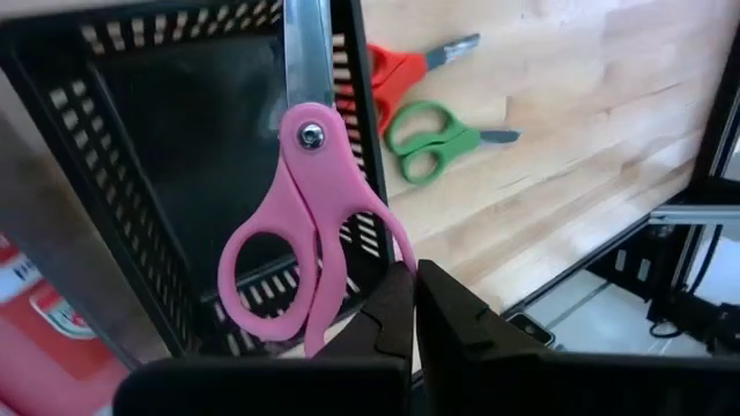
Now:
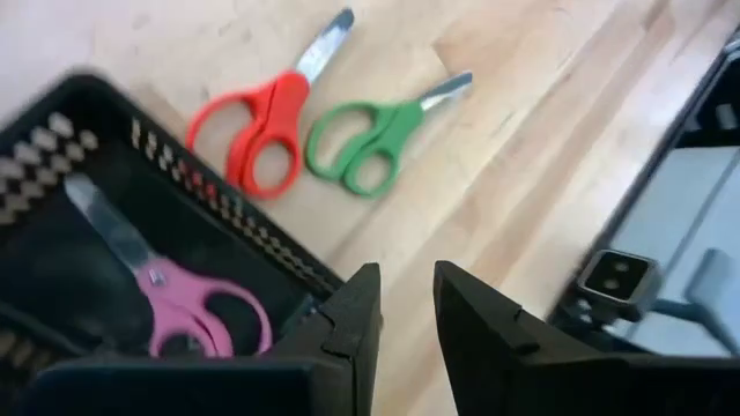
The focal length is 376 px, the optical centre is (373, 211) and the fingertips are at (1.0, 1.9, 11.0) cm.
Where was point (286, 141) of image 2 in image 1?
[383, 105]
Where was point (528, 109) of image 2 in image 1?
[534, 182]
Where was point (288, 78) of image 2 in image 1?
[416, 59]
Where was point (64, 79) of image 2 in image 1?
out of view
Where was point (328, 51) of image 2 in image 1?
[450, 57]
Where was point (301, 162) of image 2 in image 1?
[382, 127]
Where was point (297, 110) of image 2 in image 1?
[407, 86]
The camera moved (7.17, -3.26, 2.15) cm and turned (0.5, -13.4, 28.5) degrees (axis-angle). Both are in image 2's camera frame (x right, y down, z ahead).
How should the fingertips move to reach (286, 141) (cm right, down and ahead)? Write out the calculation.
Same point in image 1: (383, 105)
Lens distortion: small
With the camera's turn undone = (383, 105) rotated by (-0.5, 13.4, -28.5) degrees = (417, 93)
Shift in x = 417 - 286 = 131 px
Pixels from centre = 417 - 373 = 44 px
Depth = (focal length * move right - pixels from centre * move ahead) / shift = (376 * 7.17 - 44 * 2.15) / 131 = (2695.92 - 94.6) / 131 = 2601.32 / 131 = 19.9 cm
Right of the camera = (x - centre x) * depth / focal length = (286 - 373) * 19.9 / 376 = -4.6 cm
Down from the camera = (y - centre y) * depth / focal length = (141 - 211) * 19.9 / 376 = -3.7 cm
Offset = (right, down, depth) - fingertips = (-4.6, -3.7, 19.9) - (1.0, 1.9, 11.0) = (-5.6, -5.6, 8.9) cm
If I closed now, would that point be between the fingertips? no
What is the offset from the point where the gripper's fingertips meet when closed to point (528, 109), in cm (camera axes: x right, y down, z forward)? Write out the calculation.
Same point in image 1: (534, 182)
Lens distortion: small
With the camera's turn undone = (534, 182) rotated by (-0.5, 13.4, -28.5) degrees = (608, 75)
Shift in x = 608 - 528 = 80 px
Pixels from centre = 608 - 373 = 235 px
Depth = (focal length * move right - pixels from centre * move ahead) / shift = (376 * 7.17 - 235 * 2.15) / 80 = (2695.92 - 505.25) / 80 = 2190.67 / 80 = 27.4 cm
Right of the camera ~ 11.5 cm
Down from the camera ~ -7.6 cm
Offset = (right, down, depth) - fingertips = (11.5, -7.6, 27.4) - (1.0, 1.9, 11.0) = (10.5, -9.5, 16.4) cm
If I closed now, would that point be between the fingertips? no
